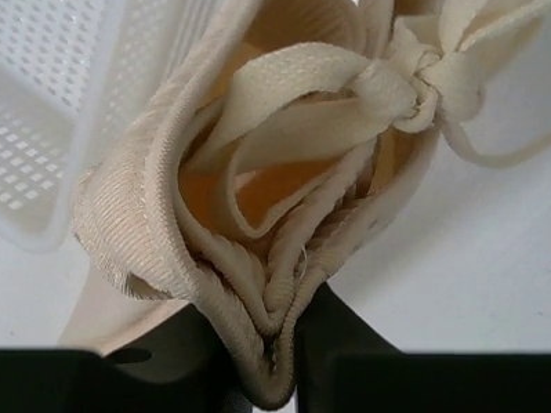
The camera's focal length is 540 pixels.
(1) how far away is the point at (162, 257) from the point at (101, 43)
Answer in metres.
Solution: It comes to 0.224 metres.
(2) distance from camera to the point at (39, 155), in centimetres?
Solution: It's about 42.8 centimetres away.
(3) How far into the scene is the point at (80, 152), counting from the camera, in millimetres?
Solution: It's 324 millimetres away.
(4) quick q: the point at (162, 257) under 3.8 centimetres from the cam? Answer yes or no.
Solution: no
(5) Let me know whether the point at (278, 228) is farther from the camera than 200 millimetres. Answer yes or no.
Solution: no
